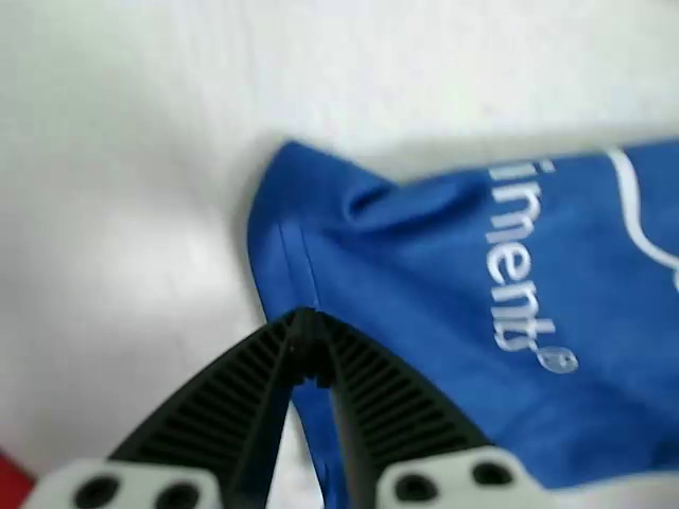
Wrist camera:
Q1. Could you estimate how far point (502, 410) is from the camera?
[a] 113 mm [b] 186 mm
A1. b

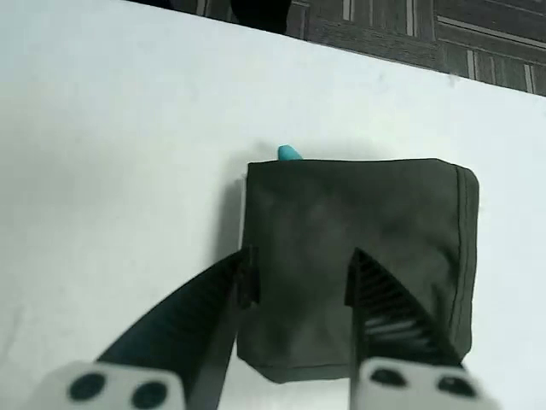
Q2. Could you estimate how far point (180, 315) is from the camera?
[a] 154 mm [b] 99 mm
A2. b

